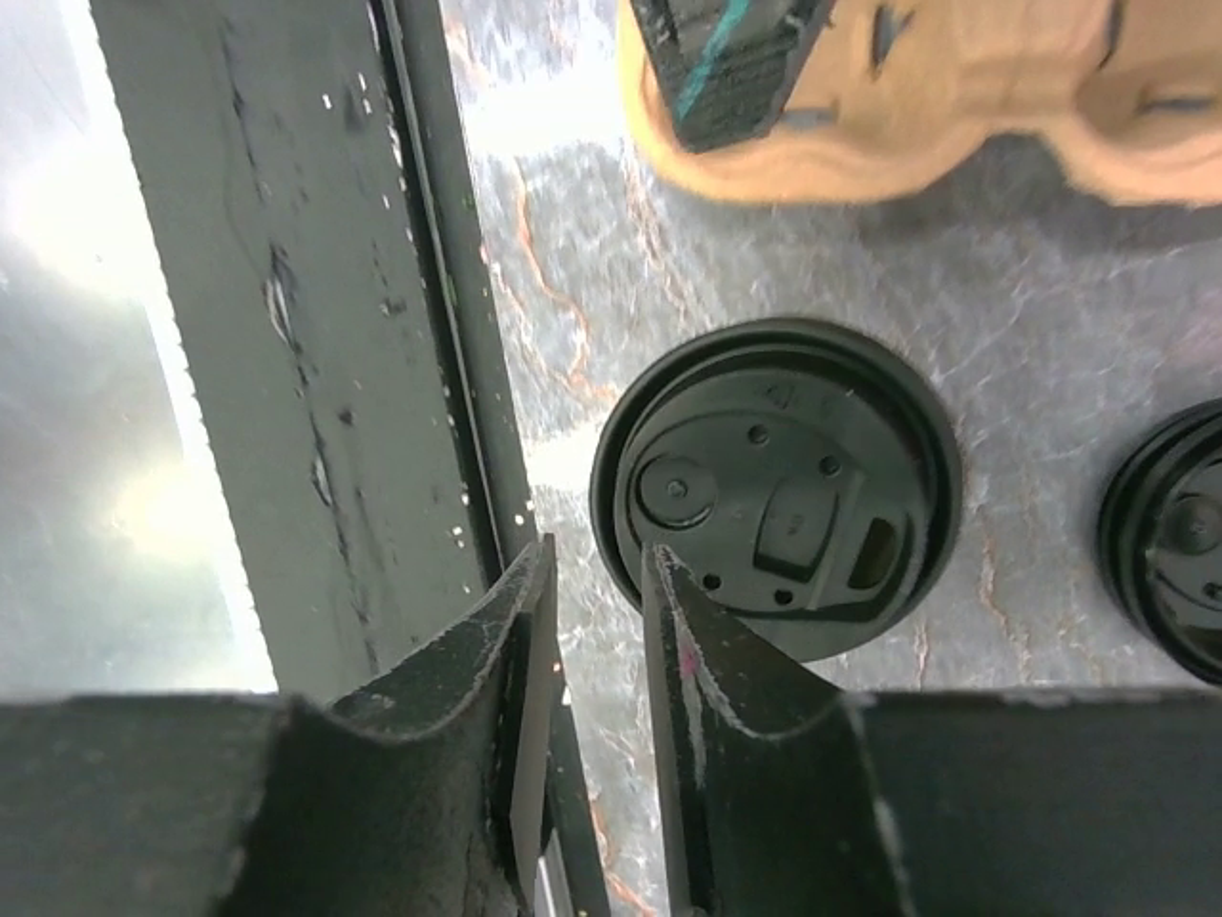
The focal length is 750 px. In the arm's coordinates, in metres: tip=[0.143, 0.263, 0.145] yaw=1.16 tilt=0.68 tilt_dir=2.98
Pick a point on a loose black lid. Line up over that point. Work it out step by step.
Loose black lid: at (1177, 533)
Where the gripper would land: (626, 518)
Gap right in the picture ~ 0.158 m
Gap up in the picture ~ -0.019 m
Picture right, in the arm's axes = (cos(yaw), sin(yaw)) = (cos(1.16), sin(1.16)) = (0.399, 0.917)
Picture up, in the arm's axes = (-sin(yaw), cos(yaw)) = (-0.917, 0.399)
Move = gap right * picture right + gap up * picture up = 0.158 * (0.399, 0.917) + (-0.019) * (-0.917, 0.399) = (0.080, 0.137) m
Goal = tip + move = (0.143, 0.263) + (0.080, 0.137) = (0.223, 0.400) m
Length of the move = sqrt(0.080**2 + 0.137**2) = 0.159 m
Lined up to begin with (within 0.02 m)? 0.159 >= 0.02, so no
